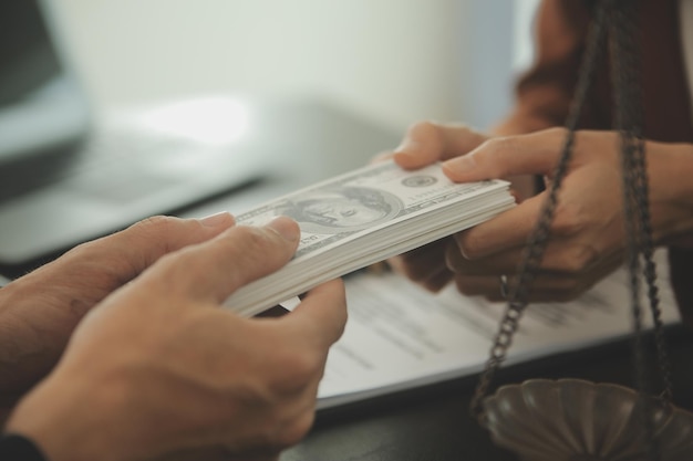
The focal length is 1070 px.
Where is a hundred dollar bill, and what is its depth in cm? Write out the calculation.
Location: (362, 203)
Edge pixels: (238, 221), (502, 181)
Apparent span = sqrt((502 - 238)**2 + (221 - 181)**2) = 267 px
True span ~ 13.1 cm
Depth = focal length * true span / apparent span = 1070 * 13.1 / 267 = 52.5 cm
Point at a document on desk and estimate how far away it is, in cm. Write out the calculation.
Location: (461, 331)
Edge pixels: (331, 351), (673, 301)
Apparent span = sqrt((673 - 331)**2 + (351 - 301)**2) = 346 px
True span ~ 18.8 cm
Depth = focal length * true span / apparent span = 1070 * 18.8 / 346 = 58.1 cm
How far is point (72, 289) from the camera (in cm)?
46.3
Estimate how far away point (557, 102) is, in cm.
72.9
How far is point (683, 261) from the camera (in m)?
0.591
